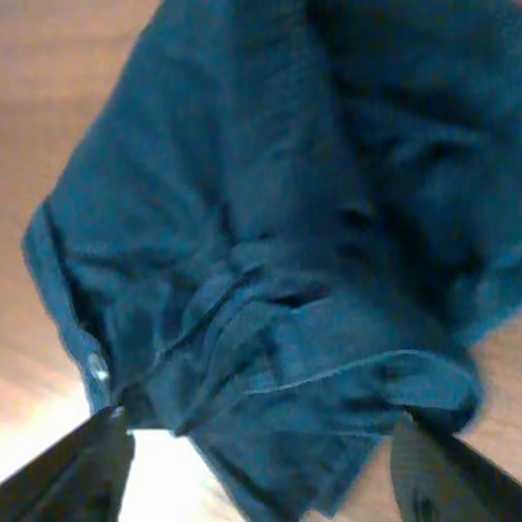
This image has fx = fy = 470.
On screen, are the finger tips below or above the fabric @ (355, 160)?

Below.

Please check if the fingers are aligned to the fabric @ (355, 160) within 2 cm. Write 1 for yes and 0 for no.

0

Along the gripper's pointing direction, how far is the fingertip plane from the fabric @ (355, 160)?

~14.9 cm.

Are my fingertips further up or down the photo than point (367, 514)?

Up.

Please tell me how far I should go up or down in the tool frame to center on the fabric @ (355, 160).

2.2 cm up.

